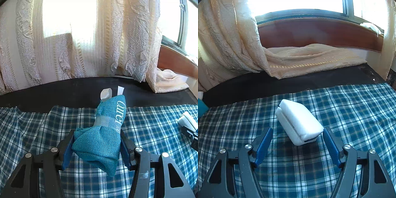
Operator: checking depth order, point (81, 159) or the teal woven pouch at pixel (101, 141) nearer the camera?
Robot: the teal woven pouch at pixel (101, 141)
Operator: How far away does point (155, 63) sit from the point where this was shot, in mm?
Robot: ~216 millimetres
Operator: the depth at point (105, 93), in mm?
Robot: ~143 millimetres
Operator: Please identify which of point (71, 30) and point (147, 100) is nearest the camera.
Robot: point (71, 30)
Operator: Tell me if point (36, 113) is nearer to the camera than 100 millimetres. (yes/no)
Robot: no
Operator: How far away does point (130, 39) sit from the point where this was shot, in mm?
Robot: ~163 millimetres
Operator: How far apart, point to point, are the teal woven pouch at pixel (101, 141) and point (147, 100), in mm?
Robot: ~228 millimetres
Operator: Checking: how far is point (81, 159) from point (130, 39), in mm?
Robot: ~251 millimetres
